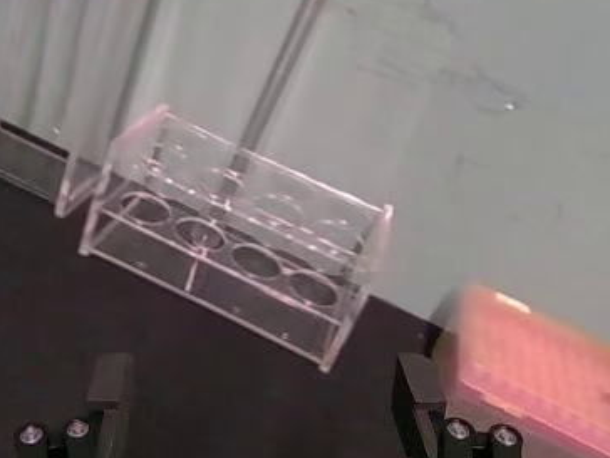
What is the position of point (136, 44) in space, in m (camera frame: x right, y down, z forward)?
(-0.108, -0.118, 0.406)

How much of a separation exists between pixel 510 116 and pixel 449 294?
0.399 ft

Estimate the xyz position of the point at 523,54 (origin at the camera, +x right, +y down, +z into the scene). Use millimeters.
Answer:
(117, -94, 362)

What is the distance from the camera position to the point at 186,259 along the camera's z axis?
393mm

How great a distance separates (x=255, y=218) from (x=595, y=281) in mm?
206

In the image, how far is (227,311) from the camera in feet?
1.228

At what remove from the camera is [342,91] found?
392 millimetres

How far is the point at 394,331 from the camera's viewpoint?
0.427 metres

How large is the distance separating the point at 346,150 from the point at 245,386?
0.509 ft

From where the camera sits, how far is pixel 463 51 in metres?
0.368

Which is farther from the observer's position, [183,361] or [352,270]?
[352,270]

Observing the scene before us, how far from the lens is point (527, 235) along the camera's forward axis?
409 millimetres

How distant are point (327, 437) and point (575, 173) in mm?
200

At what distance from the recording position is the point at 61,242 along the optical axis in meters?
0.367

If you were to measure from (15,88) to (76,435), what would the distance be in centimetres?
36.1

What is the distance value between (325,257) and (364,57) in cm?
13.0

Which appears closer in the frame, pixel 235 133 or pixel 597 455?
pixel 597 455

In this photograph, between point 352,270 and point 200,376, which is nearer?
point 200,376

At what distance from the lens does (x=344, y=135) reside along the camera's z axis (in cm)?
40.4

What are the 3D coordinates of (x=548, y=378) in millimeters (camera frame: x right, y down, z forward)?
(122, 74, 355)

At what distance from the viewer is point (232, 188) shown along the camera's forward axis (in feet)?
1.384
